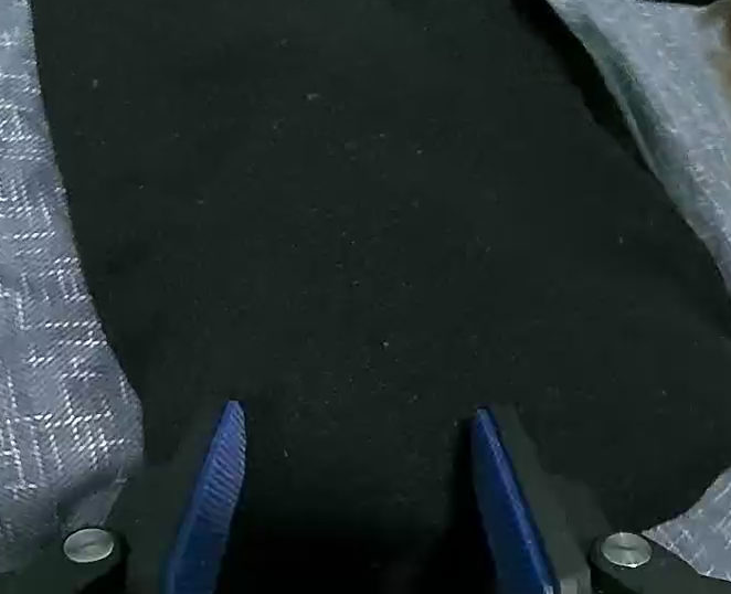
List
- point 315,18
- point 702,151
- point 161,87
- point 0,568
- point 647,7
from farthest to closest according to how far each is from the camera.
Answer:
point 647,7 > point 702,151 > point 315,18 > point 161,87 > point 0,568

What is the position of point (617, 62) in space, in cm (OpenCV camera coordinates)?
(14.3, -13.0, 35.0)

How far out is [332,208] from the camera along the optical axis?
15.5cm

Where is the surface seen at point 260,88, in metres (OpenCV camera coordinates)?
(-0.027, -0.052, 0.165)

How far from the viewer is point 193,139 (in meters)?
0.16

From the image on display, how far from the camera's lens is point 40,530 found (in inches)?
5.07

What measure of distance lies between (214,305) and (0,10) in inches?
4.83

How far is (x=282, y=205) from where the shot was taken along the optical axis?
0.499 feet

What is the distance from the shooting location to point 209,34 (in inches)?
6.61

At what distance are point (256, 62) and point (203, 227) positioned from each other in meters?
0.05

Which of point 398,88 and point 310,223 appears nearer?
point 310,223

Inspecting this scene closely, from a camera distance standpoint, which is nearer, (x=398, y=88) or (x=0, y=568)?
(x=0, y=568)

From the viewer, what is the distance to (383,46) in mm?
189

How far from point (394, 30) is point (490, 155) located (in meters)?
0.05

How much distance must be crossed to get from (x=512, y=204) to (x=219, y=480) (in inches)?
4.48

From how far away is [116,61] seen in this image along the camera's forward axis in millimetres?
162

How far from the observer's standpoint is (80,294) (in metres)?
0.15

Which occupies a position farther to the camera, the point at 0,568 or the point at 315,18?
the point at 315,18

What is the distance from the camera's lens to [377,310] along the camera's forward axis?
145 mm

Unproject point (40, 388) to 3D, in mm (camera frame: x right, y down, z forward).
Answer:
(-73, 22, 142)

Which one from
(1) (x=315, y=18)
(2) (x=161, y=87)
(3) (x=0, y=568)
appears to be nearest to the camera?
(3) (x=0, y=568)

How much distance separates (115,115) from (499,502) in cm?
12.7
